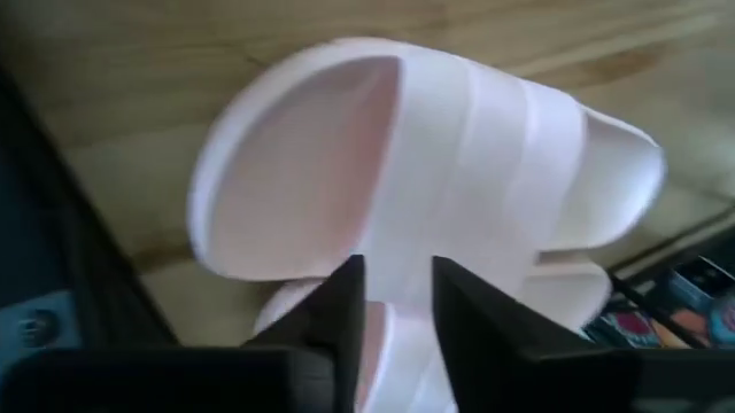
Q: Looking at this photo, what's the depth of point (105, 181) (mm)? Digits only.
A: 131
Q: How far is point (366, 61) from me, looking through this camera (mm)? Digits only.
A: 117
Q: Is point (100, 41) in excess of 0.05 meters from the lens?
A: yes
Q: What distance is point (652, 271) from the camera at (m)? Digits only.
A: 0.37
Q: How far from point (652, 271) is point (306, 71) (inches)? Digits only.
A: 16
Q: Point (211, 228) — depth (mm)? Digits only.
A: 122
